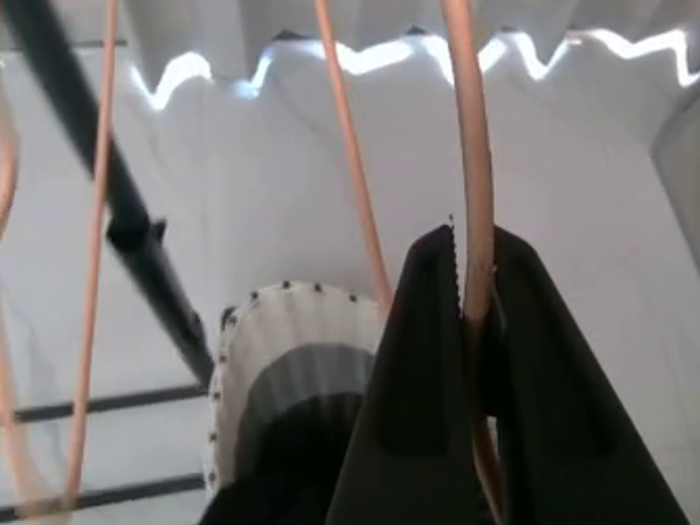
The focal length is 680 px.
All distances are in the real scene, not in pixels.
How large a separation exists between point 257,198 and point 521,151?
53.3 centimetres

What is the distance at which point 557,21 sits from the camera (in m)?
1.33

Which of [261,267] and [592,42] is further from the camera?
[592,42]

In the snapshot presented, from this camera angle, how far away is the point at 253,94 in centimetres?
133.4

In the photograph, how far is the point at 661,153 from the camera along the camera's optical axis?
4.419 feet

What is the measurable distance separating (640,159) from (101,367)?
1.10m

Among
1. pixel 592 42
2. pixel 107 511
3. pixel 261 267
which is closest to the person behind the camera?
pixel 107 511

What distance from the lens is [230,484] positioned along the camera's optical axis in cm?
69.1

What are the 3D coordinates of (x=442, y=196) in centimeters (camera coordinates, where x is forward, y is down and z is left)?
(128.5, -12.6, -17.9)

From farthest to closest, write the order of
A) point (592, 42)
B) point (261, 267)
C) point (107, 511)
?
point (592, 42), point (261, 267), point (107, 511)

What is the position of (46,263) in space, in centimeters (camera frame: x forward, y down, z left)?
(117.9, 0.2, 50.8)

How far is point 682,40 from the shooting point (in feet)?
4.71

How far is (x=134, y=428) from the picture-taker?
3.559 ft

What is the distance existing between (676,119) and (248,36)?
33.90 inches

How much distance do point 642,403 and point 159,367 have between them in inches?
32.73

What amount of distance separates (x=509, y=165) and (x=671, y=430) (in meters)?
0.58

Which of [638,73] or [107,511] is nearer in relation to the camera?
[107,511]

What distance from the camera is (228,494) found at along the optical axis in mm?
626

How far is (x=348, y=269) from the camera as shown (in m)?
1.22

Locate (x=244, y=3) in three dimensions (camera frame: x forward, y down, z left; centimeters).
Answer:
(117.2, -44.5, 17.8)

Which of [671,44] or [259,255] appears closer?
[259,255]

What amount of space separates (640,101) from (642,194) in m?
0.23

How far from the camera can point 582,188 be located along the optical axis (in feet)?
4.31
